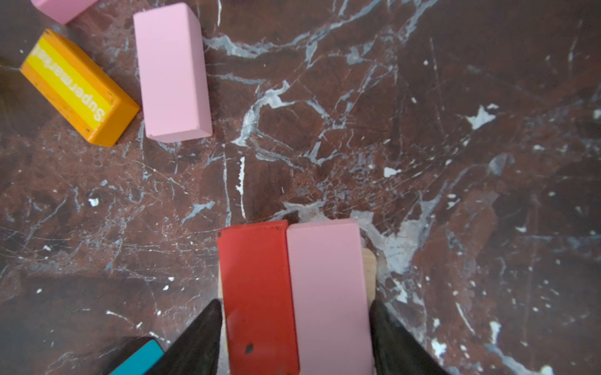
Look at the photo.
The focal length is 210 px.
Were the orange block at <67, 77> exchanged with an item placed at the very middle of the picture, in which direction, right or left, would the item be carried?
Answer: Left.
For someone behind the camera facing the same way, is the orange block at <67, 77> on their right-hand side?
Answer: No.
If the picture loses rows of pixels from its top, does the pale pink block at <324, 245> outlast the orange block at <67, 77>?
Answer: Yes.
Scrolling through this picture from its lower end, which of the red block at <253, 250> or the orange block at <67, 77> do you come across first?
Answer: The red block.
